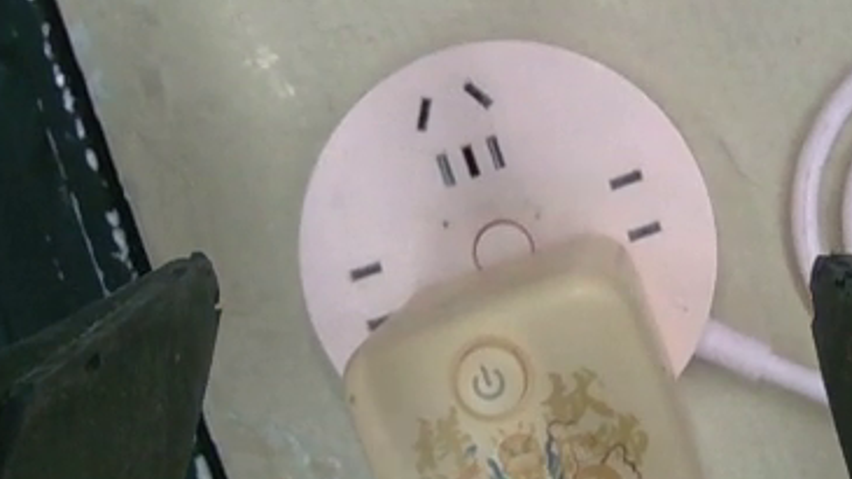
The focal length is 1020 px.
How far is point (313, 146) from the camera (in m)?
0.276
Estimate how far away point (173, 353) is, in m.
0.125
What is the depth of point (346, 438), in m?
0.274
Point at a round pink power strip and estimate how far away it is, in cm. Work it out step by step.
Pixel: (505, 153)
Edges: (304, 204), (711, 207)
Apparent size = sqrt((711 - 304)**2 + (207 - 204)**2) = 407 px
Real size ~ 9.7 cm
Distance = focal length * real size / apparent size = 1020 * 9.7 / 407 = 24.3 cm
